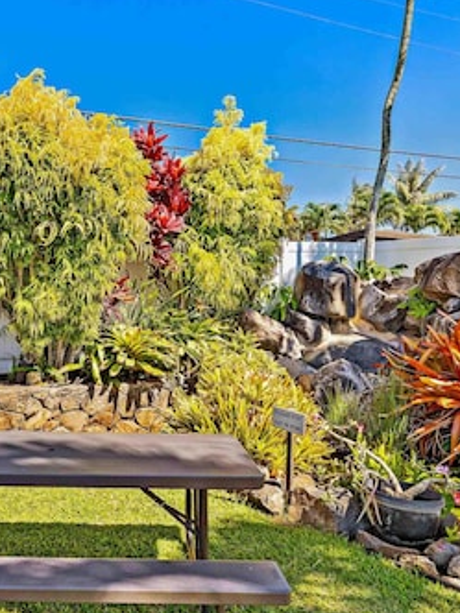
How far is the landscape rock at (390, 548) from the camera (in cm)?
308.6
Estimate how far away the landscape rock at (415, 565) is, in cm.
289.8
